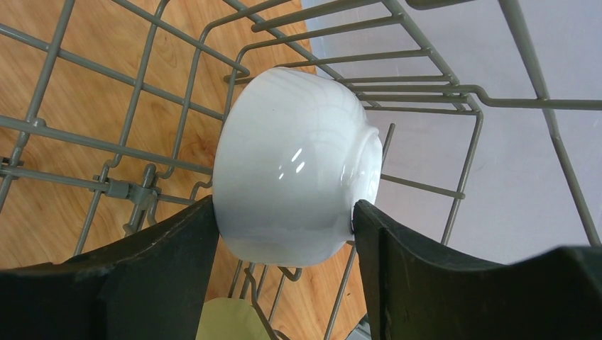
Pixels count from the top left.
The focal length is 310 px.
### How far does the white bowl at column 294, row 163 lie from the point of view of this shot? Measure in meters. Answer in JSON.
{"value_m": 0.12}

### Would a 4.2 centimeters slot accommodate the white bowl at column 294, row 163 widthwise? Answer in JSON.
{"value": false}

